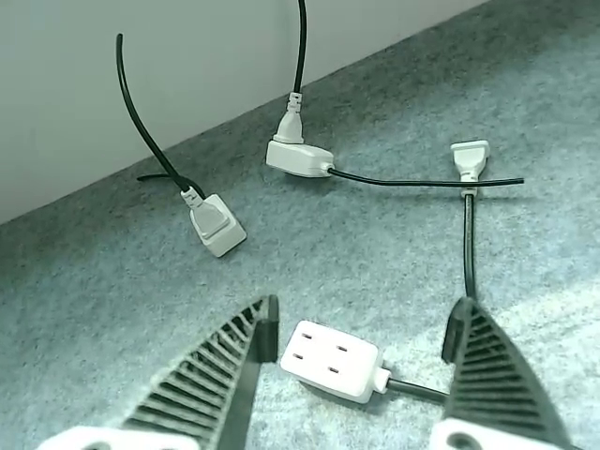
Toward which side of the image, left or right, must the loose plug move to be horizontally centred?

left

Can you confirm whether the white outlet socket is narrower than 7 cm? Reply YES or NO.

YES

Locate the white outlet socket first; is the loose plug on its left or right side in the image?

right

Direction in the image for moving the white outlet socket to the loose plug? Answer up or down.

up

